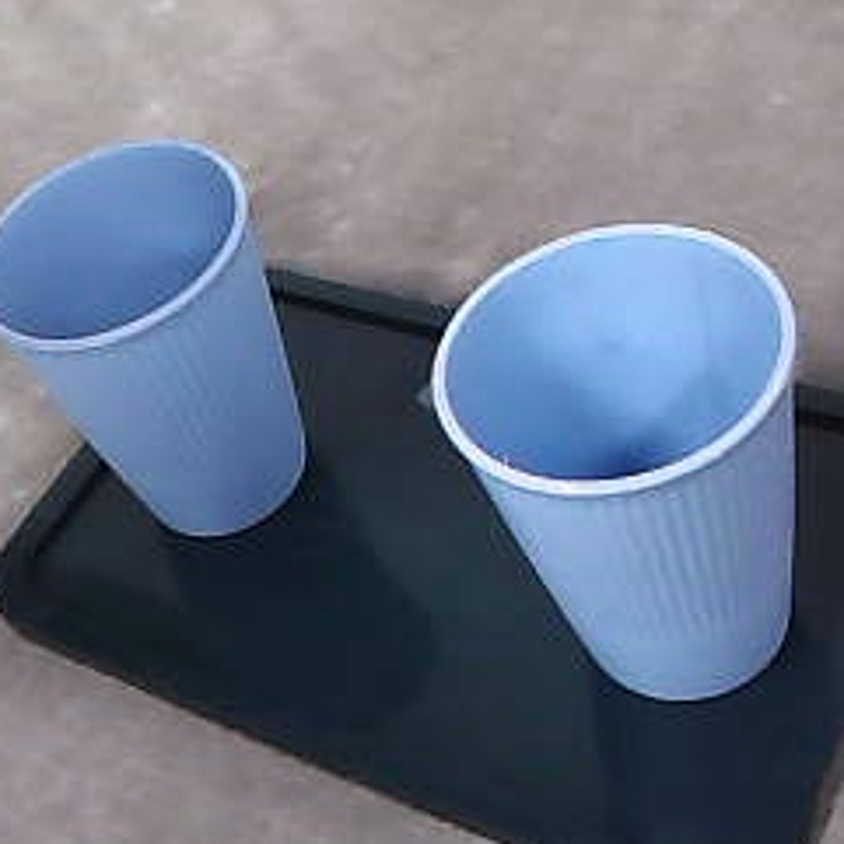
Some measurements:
Which image direction, right or left, takes a centred tool toward the cup?
(A) right (B) left
(A)
If this photo were rotated 180 degrees, would the cup end up left of centre?
(A) no (B) yes
(B)
